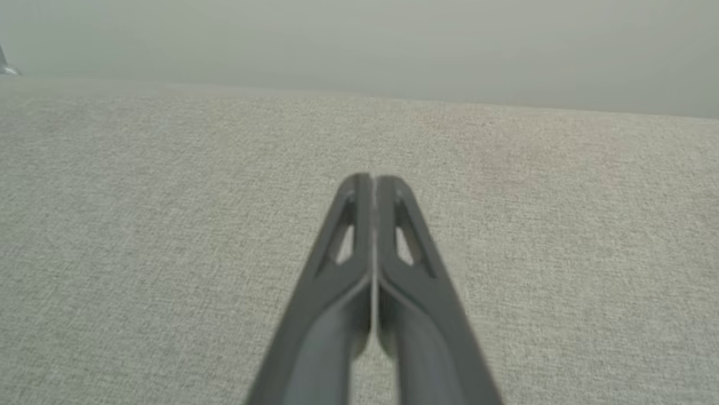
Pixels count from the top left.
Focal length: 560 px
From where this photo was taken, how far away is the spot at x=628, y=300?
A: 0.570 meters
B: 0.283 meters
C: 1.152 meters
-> B
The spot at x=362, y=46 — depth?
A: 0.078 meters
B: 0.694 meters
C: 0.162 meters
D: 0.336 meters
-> B
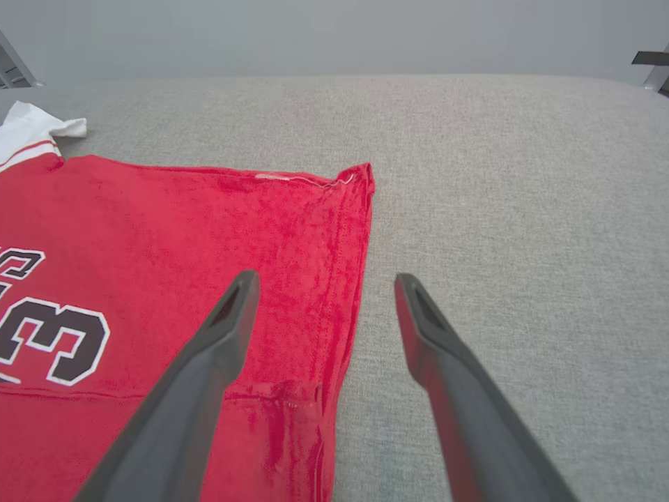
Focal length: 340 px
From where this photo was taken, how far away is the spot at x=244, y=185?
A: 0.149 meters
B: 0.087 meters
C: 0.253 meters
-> C
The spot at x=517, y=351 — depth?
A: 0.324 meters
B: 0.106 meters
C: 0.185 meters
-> C
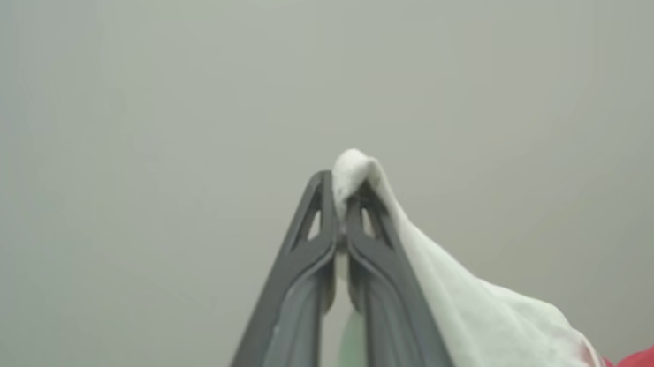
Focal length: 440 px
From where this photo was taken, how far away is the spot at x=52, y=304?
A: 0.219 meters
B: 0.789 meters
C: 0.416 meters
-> C
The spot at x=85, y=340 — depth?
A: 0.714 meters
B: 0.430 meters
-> B
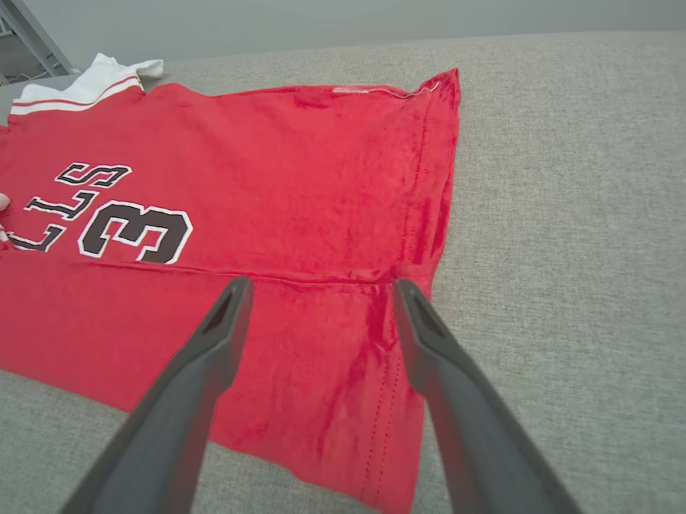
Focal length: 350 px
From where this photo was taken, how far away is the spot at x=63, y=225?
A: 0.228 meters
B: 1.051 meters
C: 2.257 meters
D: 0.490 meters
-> A
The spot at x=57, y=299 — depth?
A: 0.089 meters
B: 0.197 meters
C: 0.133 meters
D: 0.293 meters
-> B
